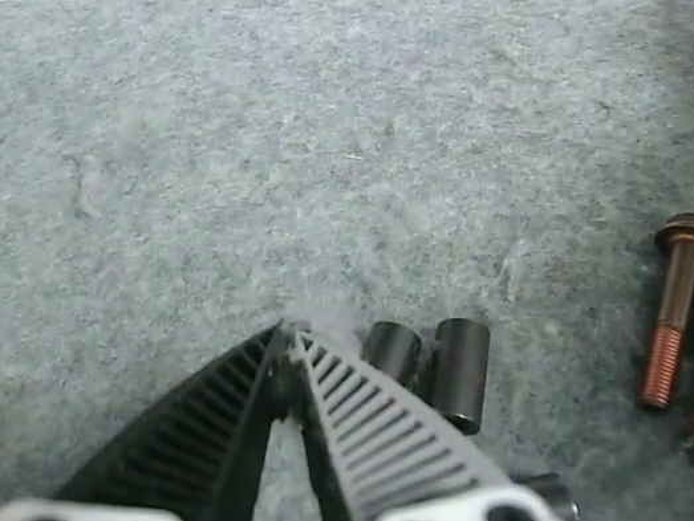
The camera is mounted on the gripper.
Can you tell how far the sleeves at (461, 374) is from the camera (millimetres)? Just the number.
187

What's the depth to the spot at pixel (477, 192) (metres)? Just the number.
0.25

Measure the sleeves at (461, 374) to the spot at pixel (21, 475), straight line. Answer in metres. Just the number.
0.15

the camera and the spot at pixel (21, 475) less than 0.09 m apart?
no

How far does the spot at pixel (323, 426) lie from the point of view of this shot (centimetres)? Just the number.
10

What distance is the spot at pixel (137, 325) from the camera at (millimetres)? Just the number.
226

